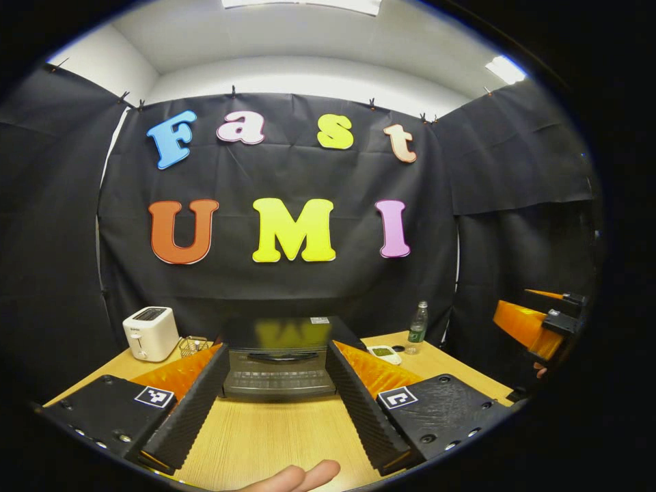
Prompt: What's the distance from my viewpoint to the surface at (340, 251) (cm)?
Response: 84.5

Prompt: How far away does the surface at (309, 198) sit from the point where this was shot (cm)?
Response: 83.4

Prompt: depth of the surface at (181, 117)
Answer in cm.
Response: 68.8

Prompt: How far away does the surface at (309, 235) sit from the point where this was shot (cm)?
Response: 81.9

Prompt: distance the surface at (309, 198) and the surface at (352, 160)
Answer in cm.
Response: 29.7

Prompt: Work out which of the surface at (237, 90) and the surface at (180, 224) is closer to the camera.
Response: surface at (180, 224)

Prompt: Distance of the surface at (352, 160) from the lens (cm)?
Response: 90.1

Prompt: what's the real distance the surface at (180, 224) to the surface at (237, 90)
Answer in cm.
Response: 86.6

